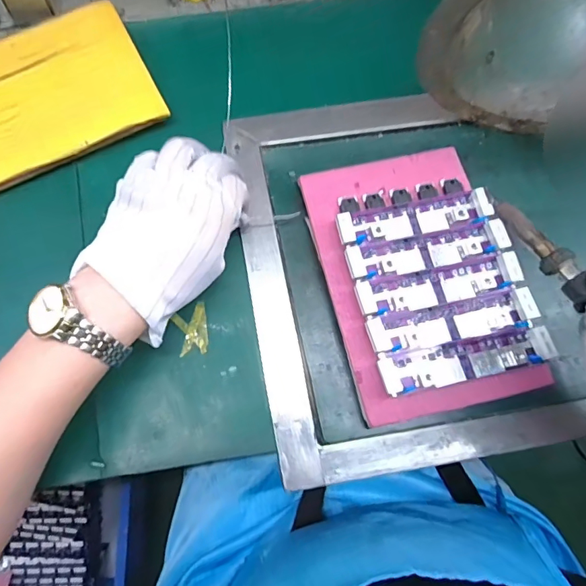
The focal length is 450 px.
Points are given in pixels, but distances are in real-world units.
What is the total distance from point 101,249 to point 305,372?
171 millimetres

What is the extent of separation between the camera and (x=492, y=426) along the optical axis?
1.177 feet

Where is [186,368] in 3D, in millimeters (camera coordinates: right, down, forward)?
(-80, 54, 335)

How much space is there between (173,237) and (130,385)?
0.13 meters

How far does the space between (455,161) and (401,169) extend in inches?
1.87

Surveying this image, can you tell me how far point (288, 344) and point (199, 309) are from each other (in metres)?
0.07

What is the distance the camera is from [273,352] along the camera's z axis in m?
0.34

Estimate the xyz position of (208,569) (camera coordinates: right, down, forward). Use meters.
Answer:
(-0.080, 0.250, 0.435)

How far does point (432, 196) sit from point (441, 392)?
153 mm

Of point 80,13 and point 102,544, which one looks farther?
point 102,544

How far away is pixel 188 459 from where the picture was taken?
320mm

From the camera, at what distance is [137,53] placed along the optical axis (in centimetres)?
37.4

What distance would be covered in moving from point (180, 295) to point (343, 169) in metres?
0.18

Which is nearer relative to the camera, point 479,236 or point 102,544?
point 479,236

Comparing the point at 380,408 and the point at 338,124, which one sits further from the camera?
the point at 338,124

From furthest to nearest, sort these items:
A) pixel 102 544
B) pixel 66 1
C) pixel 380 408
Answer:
1. pixel 102 544
2. pixel 66 1
3. pixel 380 408

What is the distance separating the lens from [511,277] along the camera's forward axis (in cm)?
36.0

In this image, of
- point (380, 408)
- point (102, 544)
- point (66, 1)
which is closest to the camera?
point (380, 408)

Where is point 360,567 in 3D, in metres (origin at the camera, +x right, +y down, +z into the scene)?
(0.032, 0.137, 0.250)

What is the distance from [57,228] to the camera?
0.35m

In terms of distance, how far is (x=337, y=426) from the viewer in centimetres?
34.4

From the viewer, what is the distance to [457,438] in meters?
0.35

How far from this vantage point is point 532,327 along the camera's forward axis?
354 mm
